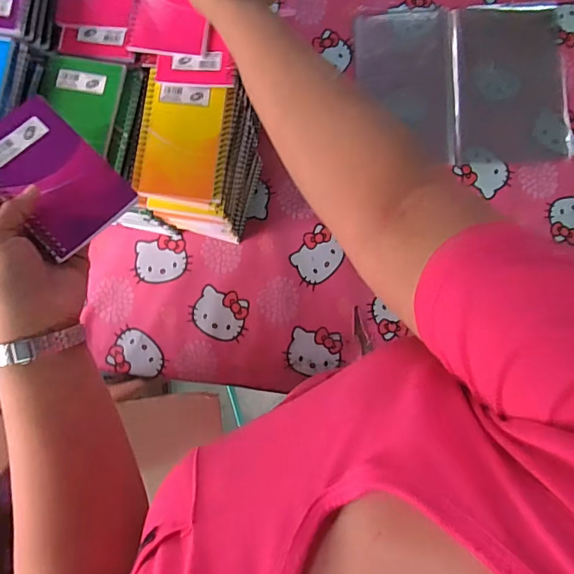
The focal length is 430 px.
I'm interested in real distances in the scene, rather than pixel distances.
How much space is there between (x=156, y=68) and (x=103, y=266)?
33.3 centimetres

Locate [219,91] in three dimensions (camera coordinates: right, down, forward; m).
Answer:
(-0.068, -0.200, 0.429)

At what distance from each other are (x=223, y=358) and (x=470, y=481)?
513 mm

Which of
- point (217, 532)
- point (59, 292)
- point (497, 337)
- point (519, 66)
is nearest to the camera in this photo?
point (497, 337)

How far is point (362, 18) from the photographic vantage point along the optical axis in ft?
2.190

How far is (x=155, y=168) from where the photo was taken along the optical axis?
1.420 feet

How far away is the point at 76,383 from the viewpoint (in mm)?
334

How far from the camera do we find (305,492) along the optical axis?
236 millimetres

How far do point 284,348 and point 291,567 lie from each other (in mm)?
447

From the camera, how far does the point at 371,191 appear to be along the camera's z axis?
28.1 cm

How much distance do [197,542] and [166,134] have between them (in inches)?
14.02

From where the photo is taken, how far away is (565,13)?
0.644 metres

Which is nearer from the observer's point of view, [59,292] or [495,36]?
[59,292]

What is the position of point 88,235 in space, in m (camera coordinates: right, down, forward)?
(-0.161, -0.043, 0.352)

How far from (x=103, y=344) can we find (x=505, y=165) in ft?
2.200

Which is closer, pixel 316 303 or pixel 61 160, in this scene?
pixel 61 160

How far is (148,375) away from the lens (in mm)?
658

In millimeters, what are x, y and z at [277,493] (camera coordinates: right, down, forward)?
(-5, 113, 246)

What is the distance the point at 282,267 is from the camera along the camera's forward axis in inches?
25.85

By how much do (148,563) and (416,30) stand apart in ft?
2.457

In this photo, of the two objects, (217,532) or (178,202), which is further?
(178,202)

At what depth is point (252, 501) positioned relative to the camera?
25.1 centimetres

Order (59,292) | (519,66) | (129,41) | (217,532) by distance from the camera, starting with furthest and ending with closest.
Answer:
(519,66) > (129,41) > (59,292) > (217,532)
